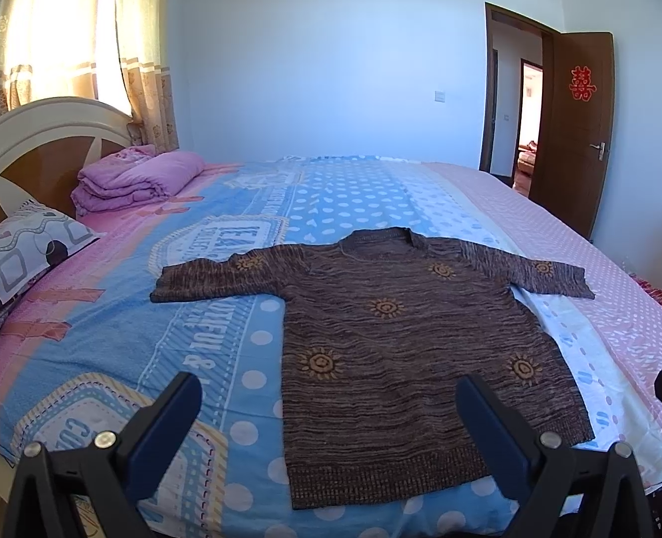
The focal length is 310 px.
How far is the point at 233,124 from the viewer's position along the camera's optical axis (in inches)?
86.23

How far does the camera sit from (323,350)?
0.378 meters

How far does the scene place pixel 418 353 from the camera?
0.367 meters

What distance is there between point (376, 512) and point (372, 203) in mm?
796

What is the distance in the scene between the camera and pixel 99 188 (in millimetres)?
909

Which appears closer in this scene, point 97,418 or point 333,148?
point 97,418

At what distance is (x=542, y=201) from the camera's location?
2438 mm

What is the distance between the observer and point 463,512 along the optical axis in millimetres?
205

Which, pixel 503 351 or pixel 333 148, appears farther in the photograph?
pixel 333 148

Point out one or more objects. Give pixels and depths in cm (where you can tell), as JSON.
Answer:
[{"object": "headboard", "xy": [11, 158]}, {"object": "brown knit sweater", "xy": [413, 346], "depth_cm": 38.0}, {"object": "bed", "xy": [101, 326], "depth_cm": 39.0}, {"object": "patterned pillow", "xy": [5, 276]}, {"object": "folded pink blanket", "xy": [135, 181], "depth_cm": 94.1}]

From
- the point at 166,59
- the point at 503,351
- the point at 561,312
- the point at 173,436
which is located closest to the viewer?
the point at 173,436

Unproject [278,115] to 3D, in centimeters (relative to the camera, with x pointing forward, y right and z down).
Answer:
(217.9, -40.9, -122.9)

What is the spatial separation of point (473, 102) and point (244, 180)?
2117 millimetres

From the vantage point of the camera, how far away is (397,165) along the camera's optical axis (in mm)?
1398

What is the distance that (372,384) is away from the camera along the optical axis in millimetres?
329

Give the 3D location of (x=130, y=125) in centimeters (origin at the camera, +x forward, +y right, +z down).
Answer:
(122.3, -104.9, -78.3)

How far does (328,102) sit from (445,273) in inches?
82.57

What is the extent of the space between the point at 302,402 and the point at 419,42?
2636 mm
